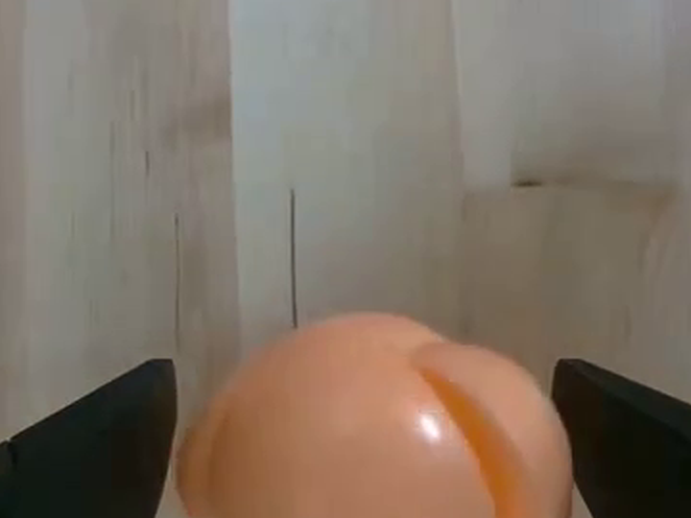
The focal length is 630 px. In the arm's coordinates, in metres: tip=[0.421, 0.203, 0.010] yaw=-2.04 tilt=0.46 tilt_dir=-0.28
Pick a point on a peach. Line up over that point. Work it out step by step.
Peach: at (373, 469)
Spot straight below the gripper: (385, 385)
Error right in the picture: about -0.001 m
Error up in the picture: about -0.009 m
Picture right, in the arm's axes = (cos(yaw), sin(yaw)) = (cos(-2.04), sin(-2.04)) = (-0.452, -0.892)
Picture up, in the arm's axes = (-sin(yaw), cos(yaw)) = (0.892, -0.452)
Move = error right * picture right + error up * picture up = -0.001 * (-0.452, -0.892) + (-0.009) * (0.892, -0.452) = (-0.008, 0.005) m
Goal = tip + move = (0.421, 0.203) + (-0.008, 0.005) = (0.413, 0.208) m
Length of the move = sqrt((-0.008)^2 + 0.005^2) = 0.009 m
Lined up before the move (within 0.02 m)? 0.009 < 0.02, so yes
